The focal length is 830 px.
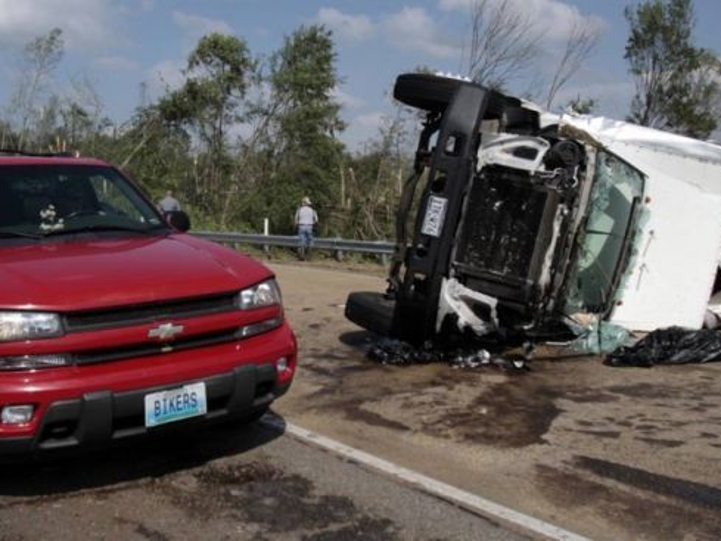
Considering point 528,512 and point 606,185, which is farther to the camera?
point 606,185

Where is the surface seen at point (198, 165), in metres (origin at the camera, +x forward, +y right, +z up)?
(34.77, -6.89, 4.45)

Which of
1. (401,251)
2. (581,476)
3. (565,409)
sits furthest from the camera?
(401,251)

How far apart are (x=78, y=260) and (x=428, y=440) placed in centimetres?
240

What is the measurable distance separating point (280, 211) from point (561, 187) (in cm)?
2338

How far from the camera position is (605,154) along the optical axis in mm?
7596

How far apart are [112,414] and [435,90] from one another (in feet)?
14.9

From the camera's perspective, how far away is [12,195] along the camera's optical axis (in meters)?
4.91

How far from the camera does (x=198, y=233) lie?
24.7 meters

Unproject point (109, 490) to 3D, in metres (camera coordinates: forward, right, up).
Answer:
(4.19, -1.29, -1.13)

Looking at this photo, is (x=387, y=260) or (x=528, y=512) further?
(x=387, y=260)

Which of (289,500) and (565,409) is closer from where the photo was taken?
(289,500)

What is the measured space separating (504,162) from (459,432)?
267cm

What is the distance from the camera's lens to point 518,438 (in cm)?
526

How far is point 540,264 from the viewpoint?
7.04m

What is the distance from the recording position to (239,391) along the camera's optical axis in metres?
4.14

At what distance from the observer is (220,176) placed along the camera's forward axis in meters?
34.5

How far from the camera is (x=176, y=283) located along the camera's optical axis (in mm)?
4033

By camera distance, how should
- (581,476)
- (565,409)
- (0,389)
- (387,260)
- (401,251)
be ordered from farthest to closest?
(387,260) → (401,251) → (565,409) → (581,476) → (0,389)

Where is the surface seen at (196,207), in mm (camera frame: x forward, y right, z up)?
(33998, -6793, 2634)

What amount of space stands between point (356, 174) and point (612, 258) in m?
20.2

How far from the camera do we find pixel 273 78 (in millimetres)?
33355

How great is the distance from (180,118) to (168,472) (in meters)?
31.3
